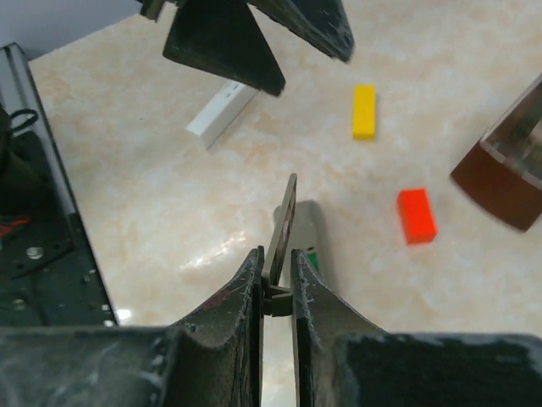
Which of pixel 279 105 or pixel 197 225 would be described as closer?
pixel 197 225

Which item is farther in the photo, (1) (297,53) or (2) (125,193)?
(1) (297,53)

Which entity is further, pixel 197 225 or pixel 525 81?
pixel 525 81

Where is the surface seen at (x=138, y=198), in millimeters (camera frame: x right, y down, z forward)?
(-153, -5, 433)

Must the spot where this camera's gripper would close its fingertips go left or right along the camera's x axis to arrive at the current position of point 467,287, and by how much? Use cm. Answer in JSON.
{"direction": "right", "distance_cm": 18.1}

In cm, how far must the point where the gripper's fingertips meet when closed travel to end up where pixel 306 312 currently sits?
6.5

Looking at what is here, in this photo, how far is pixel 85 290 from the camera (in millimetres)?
385

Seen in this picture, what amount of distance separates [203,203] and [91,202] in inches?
5.37

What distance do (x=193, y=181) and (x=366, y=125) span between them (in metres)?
0.211

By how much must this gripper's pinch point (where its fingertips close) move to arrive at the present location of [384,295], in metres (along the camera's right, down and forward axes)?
(0.104, 0.066, 0.193)

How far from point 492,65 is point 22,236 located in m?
0.601

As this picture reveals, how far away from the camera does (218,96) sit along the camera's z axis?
0.450 metres

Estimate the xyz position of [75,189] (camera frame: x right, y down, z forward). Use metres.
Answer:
(-0.235, -0.017, 0.452)

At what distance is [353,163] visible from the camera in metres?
0.414

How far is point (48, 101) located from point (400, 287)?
527 millimetres

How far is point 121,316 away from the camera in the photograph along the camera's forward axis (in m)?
0.370

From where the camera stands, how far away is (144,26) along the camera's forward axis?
583mm

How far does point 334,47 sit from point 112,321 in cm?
33.0

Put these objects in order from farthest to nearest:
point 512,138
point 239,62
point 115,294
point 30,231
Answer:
point 30,231
point 115,294
point 512,138
point 239,62

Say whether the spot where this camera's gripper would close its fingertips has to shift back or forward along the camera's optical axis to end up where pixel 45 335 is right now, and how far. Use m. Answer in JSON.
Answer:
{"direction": "back", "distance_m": 0.114}

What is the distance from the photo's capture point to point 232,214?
0.406 m

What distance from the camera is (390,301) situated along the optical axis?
1.111 ft

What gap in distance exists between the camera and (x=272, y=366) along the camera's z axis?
0.075m

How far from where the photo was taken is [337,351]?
0.033 meters

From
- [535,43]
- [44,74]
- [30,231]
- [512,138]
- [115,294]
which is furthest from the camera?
[44,74]

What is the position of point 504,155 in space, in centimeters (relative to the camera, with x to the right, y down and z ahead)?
(20.9, -4.3, 31.5)

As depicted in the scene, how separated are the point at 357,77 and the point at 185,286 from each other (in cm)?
33.3
